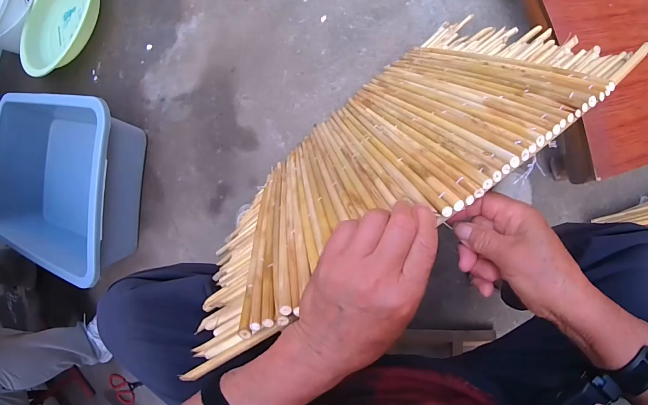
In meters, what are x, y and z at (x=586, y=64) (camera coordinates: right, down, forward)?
(0.257, -0.132, 0.281)

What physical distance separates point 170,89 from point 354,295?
766mm

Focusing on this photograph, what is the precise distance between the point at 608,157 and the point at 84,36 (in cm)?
124.2

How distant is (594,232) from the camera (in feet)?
1.112

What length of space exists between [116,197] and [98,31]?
0.542 meters

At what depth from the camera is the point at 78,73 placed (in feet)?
2.890

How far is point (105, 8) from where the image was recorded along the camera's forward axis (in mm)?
852

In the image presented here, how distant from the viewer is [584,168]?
47.4cm

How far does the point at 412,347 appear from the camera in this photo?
70.3 cm

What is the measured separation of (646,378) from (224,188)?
77.8cm

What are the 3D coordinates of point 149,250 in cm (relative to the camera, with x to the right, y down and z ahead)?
(-43.0, 12.4, 84.1)

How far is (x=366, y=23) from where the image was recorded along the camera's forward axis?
700 millimetres

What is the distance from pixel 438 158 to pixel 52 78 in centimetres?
117.3

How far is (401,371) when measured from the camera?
34.8 cm

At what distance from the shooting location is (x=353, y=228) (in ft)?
0.823

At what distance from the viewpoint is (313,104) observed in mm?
731

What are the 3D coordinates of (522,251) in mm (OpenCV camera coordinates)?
(138, 37, 235)
